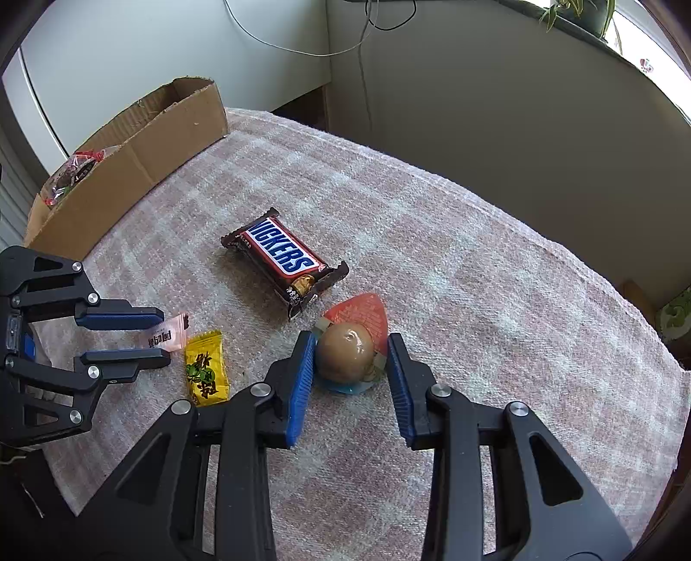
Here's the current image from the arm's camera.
more distant: point (318, 58) or point (502, 267) ... point (318, 58)
farther object (point (493, 410) | point (553, 355)) ... point (553, 355)
point (444, 347) camera depth (centimetres) ... 12.5
point (234, 299) depth value (centimetres) ... 14.3
